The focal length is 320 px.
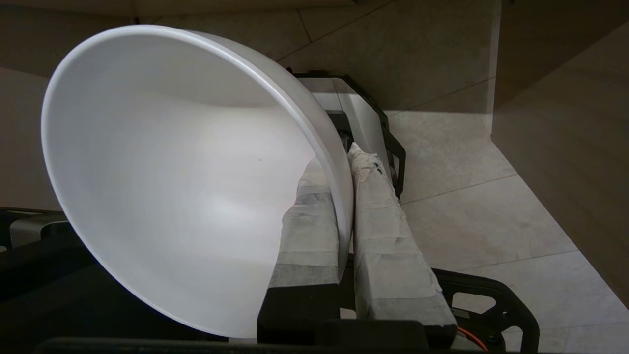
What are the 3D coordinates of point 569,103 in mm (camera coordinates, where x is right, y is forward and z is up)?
(394, 489, 115)

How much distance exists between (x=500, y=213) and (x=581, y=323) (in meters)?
0.578

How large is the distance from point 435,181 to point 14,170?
1.293 metres

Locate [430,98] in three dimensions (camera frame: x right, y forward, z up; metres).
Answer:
(0.368, 1.026, 0.258)

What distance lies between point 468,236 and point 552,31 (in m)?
0.802

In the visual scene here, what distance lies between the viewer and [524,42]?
691mm

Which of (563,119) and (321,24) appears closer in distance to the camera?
(563,119)

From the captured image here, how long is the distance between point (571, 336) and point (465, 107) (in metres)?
1.025

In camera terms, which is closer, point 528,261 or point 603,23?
point 603,23

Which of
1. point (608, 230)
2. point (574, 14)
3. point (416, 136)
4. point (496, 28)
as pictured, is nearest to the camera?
point (608, 230)

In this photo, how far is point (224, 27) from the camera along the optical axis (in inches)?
43.71

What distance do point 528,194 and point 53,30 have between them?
157.8 cm

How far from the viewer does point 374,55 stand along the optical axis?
1.017 meters

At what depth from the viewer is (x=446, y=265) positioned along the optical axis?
4.122 feet

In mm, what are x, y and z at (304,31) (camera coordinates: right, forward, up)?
(-42, 1046, 486)

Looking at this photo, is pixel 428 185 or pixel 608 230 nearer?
pixel 608 230

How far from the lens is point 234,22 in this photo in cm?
109.4

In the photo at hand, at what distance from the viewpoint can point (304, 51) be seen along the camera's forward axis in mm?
1073

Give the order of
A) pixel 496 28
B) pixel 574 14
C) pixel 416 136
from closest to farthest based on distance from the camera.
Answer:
pixel 574 14 < pixel 496 28 < pixel 416 136

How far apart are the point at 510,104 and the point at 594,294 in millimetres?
879

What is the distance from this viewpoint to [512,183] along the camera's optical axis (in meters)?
1.060

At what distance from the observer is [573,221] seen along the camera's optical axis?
0.475 m

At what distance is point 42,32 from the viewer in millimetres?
894
